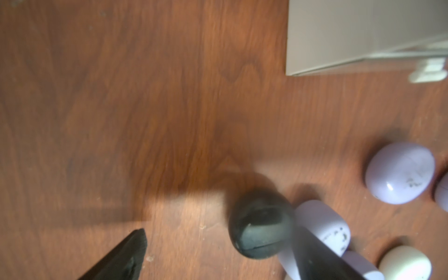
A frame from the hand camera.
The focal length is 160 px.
In order to align with the lavender case at (324, 226), should the arm translate left or right?
1: left
2: right
2

remaining fingertip advance to the lavender case at (324, 226)?
1: 1 centimeter
2: 2 centimeters
3: 4 centimeters
4: 7 centimeters
1

On which side, left or right, of the fingers is the black case at (261, 226)?
1: left
2: right
2

Please report the distance between the lens and the black case at (261, 226).
1: 16 centimeters
2: 10 centimeters
2

